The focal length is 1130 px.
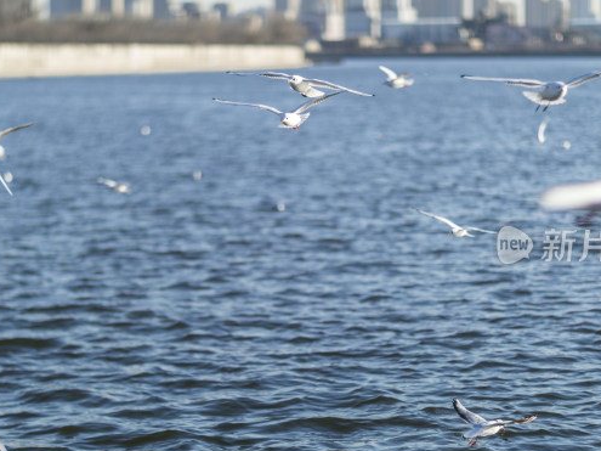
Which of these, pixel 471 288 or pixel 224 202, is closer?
pixel 471 288

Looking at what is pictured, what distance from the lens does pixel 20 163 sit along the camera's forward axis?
6666cm

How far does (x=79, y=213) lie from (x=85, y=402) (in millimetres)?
24573

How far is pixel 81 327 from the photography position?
26391 mm

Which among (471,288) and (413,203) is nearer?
(471,288)

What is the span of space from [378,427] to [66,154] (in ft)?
183

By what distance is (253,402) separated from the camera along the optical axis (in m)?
20.7

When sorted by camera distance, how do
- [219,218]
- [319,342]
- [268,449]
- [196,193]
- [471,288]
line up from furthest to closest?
[196,193], [219,218], [471,288], [319,342], [268,449]

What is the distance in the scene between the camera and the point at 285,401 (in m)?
20.7

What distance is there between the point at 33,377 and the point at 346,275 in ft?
36.2

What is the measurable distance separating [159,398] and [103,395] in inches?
44.0

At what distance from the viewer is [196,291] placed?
97.4 ft

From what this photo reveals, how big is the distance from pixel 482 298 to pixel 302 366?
7.20 metres

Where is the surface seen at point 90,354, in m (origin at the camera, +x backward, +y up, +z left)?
(-24.21, -2.78, 4.54)

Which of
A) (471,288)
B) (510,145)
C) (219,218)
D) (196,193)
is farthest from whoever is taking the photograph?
(510,145)

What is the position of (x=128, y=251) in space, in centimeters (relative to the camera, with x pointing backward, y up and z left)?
(-3615, -82, 555)

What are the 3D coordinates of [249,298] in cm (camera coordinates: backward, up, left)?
(-2880, -187, 131)

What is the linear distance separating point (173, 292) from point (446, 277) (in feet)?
24.4

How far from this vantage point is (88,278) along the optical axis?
104 feet

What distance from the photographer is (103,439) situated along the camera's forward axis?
19.0m

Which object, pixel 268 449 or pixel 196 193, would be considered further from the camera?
pixel 196 193

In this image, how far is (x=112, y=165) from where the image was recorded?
65323 millimetres

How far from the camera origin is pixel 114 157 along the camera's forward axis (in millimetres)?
70513
